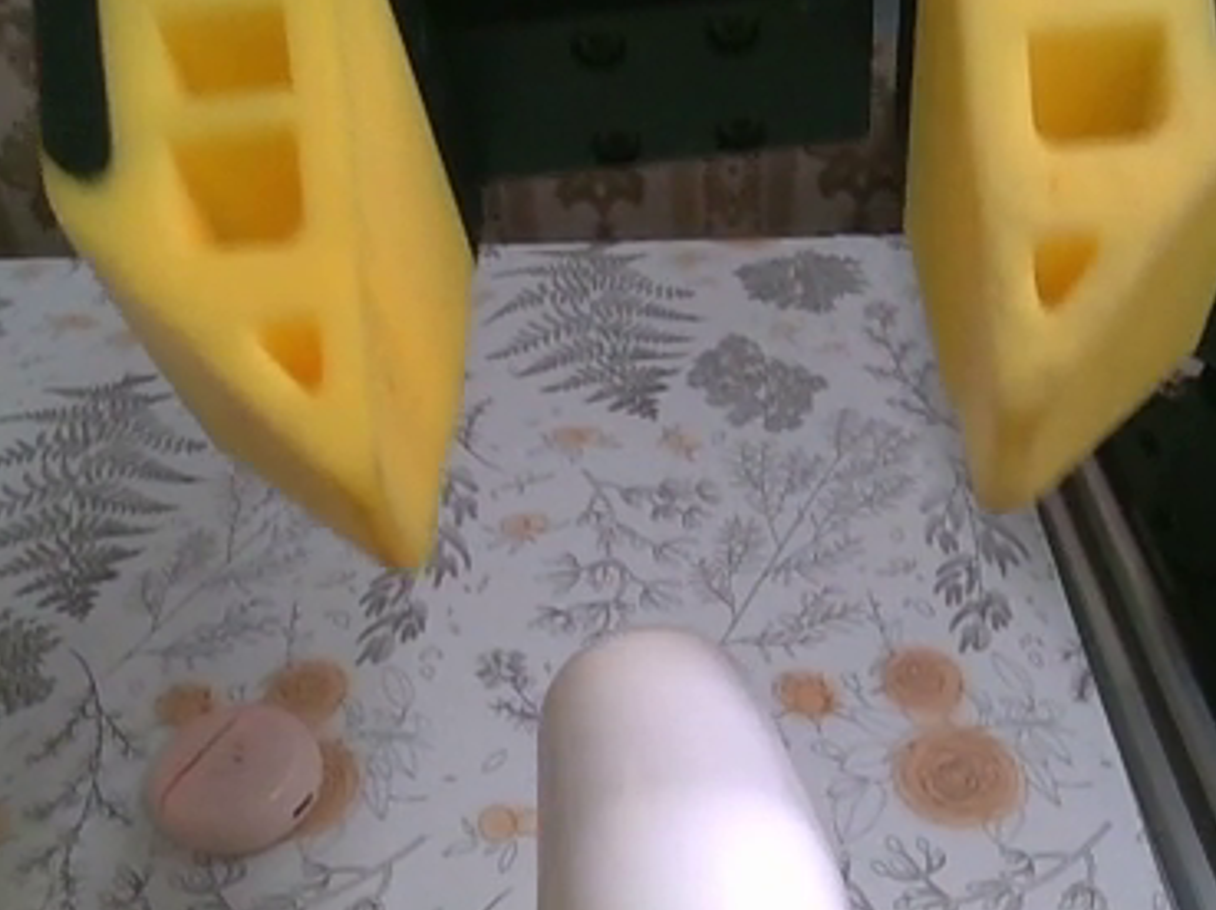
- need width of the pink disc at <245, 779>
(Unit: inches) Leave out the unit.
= 1.9
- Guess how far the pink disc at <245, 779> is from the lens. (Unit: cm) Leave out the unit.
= 37.2
